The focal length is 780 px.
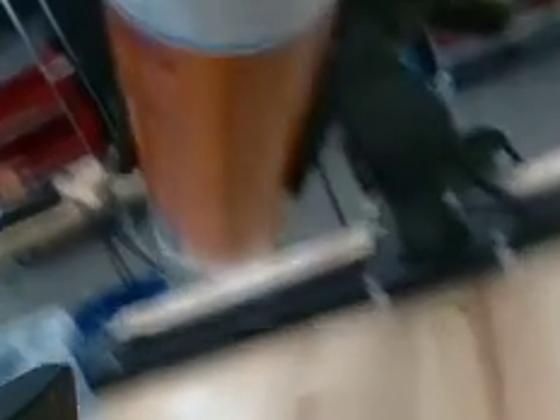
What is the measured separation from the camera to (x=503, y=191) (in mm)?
694

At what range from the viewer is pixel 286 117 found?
20.5 centimetres

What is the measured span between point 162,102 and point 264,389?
456mm

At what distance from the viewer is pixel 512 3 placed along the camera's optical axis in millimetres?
258

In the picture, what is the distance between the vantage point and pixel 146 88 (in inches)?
7.64

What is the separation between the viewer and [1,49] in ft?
15.897

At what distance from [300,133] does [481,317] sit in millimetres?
388

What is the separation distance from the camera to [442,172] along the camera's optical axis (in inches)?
25.09

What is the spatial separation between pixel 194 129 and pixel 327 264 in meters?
0.572

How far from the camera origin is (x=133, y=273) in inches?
132.45

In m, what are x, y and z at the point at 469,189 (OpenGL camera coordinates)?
(0.170, 0.018, -0.707)

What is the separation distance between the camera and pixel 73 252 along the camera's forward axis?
3.751 m

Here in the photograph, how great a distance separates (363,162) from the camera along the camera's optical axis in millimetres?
617

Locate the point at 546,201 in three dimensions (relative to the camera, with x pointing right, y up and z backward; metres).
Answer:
(0.217, 0.006, -0.638)

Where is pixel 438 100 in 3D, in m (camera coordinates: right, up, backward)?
(0.121, 0.083, -0.606)

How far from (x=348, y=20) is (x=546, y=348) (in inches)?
13.02

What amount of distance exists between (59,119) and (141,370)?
4449 millimetres
